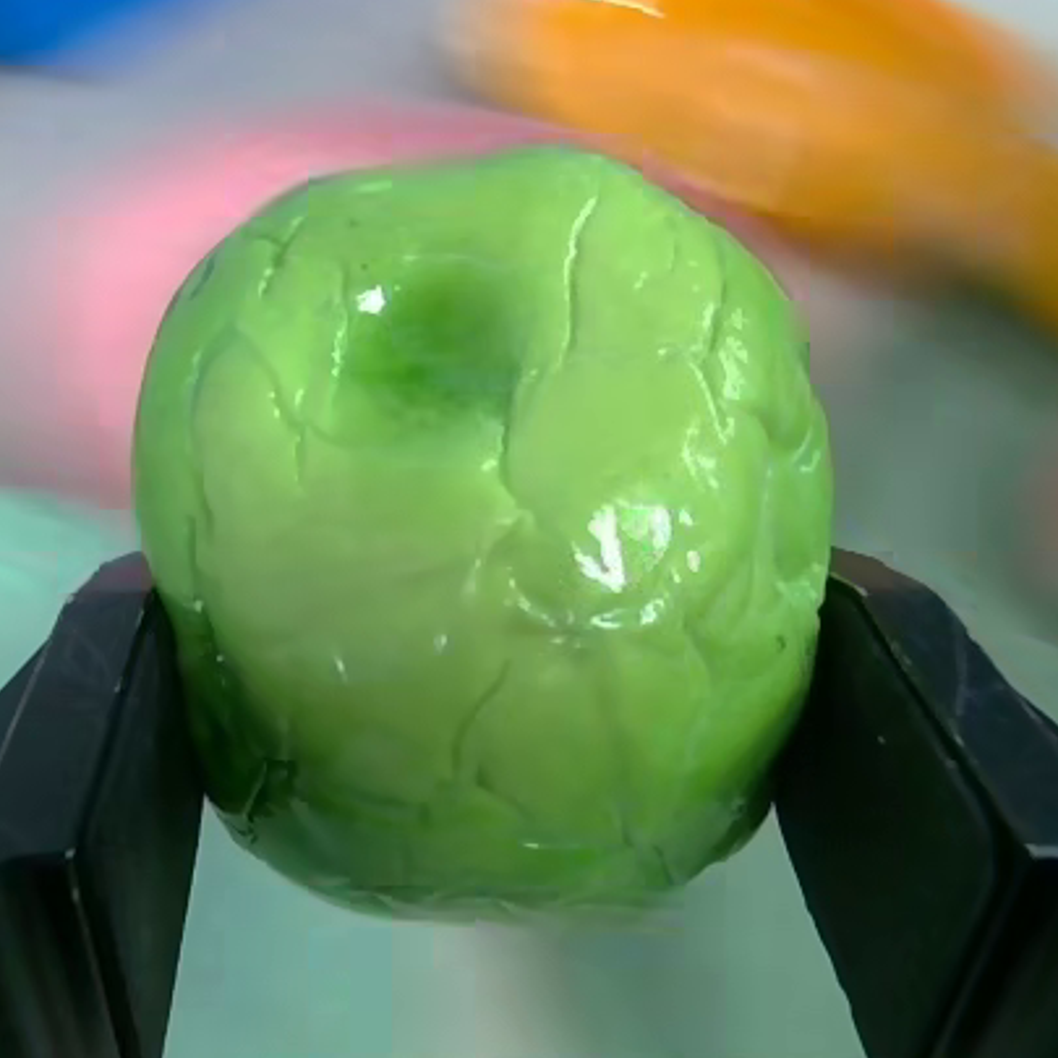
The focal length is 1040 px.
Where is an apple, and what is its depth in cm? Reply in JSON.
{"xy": [481, 468], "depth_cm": 6.7}
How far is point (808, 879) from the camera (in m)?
0.080
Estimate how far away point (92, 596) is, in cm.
7.9
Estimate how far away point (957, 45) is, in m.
0.388
